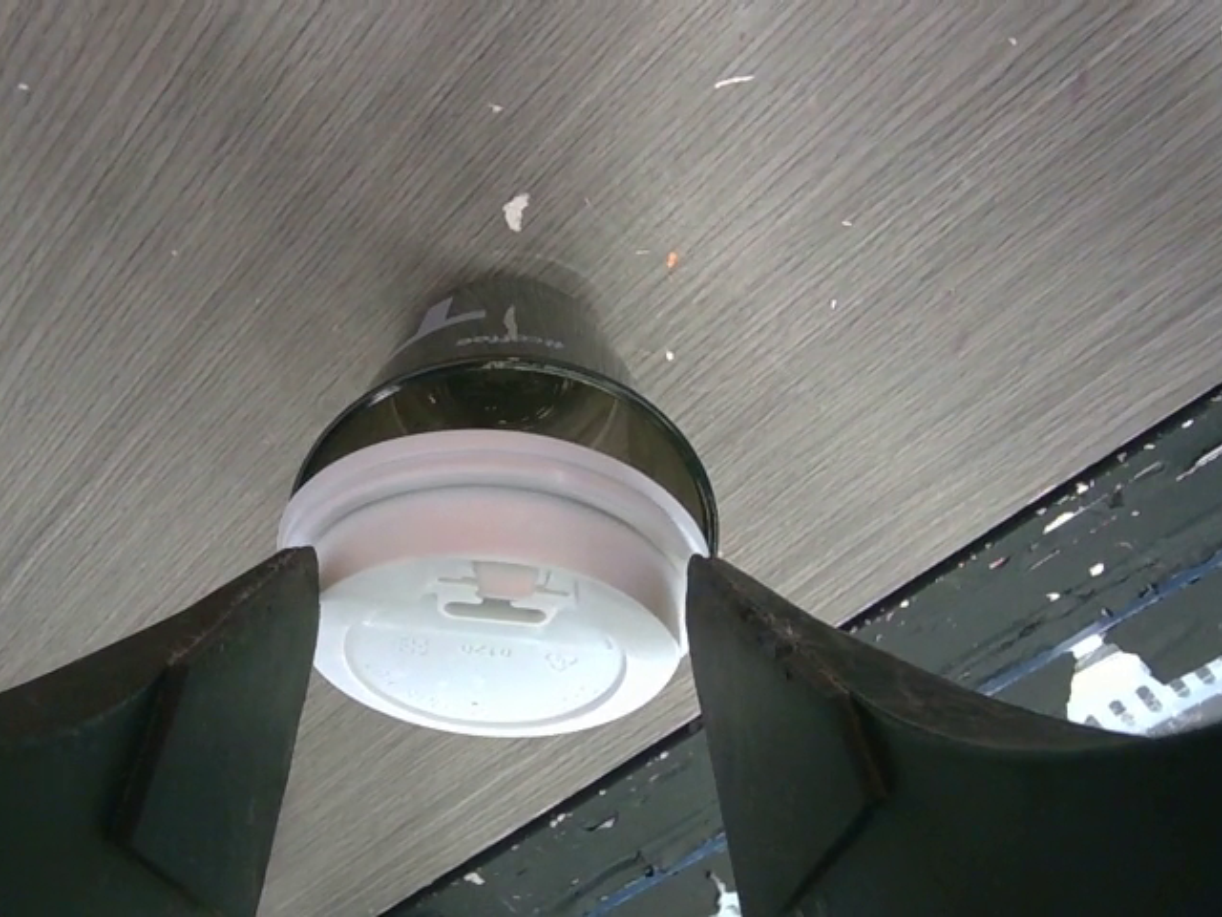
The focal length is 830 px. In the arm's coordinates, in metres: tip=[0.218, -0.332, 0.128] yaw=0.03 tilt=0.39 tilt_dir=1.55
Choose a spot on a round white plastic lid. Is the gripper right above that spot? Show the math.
Round white plastic lid: at (505, 545)
Going straight down, the gripper lands at: (499, 562)
Error right in the image ≈ 0.001 m
Error up in the image ≈ 0.010 m
Image right, in the arm's axes = (cos(yaw), sin(yaw)) = (cos(0.03), sin(0.03)) = (1.000, 0.030)
Image up, in the arm's axes = (-sin(yaw), cos(yaw)) = (-0.030, 1.000)
Move = error right × image right + error up × image up = 0.001 × (1.000, 0.030) + 0.010 × (-0.030, 1.000) = (0.001, 0.010) m
Goal = tip + move = (0.218, -0.332) + (0.001, 0.010) = (0.219, -0.322) m
Distance to move = √(0.001² + 0.010²) = 0.010 m
Lined up (within 0.02 m)? 0.010 < 0.02, so yes
